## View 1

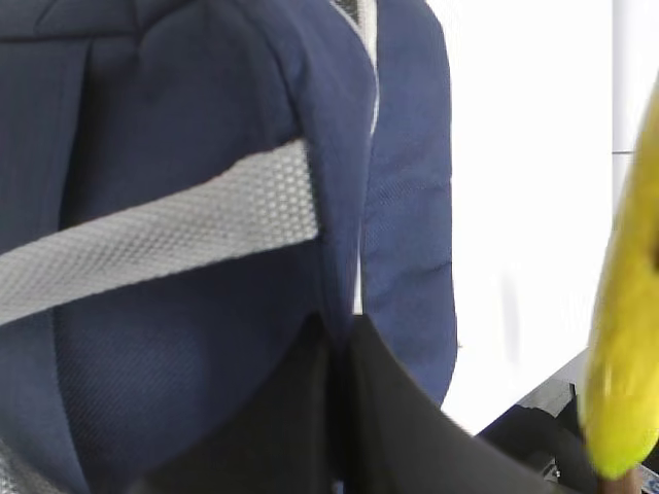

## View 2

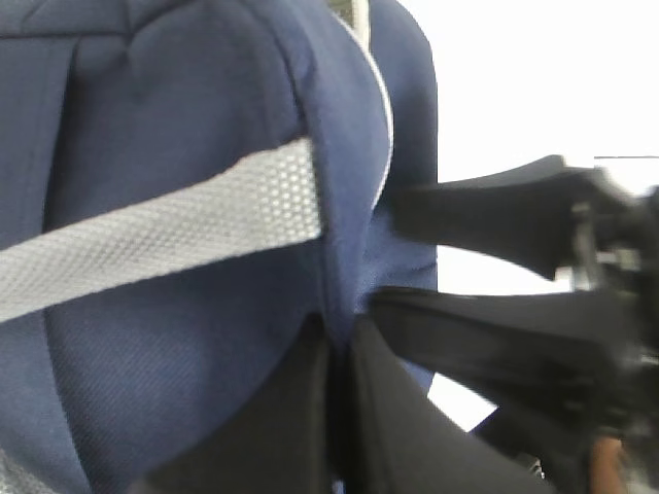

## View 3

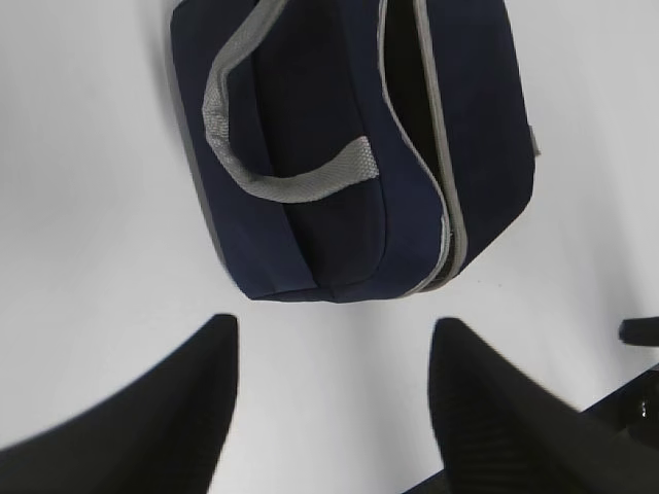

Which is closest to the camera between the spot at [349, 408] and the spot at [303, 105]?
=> The spot at [303, 105].
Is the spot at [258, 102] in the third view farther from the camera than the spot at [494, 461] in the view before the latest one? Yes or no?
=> Yes.
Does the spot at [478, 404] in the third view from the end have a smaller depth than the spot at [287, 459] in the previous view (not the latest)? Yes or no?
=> No.
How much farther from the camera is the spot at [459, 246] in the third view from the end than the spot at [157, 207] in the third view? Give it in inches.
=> 4.9 inches.
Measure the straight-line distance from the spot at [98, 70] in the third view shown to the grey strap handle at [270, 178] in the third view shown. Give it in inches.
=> About 8.5 inches.
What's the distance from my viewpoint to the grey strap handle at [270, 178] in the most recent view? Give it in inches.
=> About 11.5 inches.
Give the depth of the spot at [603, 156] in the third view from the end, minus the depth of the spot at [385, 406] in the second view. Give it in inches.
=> 26.2 inches.
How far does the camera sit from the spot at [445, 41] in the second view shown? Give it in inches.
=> About 20.6 inches.
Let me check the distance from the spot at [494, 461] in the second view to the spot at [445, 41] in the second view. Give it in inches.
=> About 20.5 inches.
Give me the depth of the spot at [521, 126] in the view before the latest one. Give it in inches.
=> About 24.4 inches.
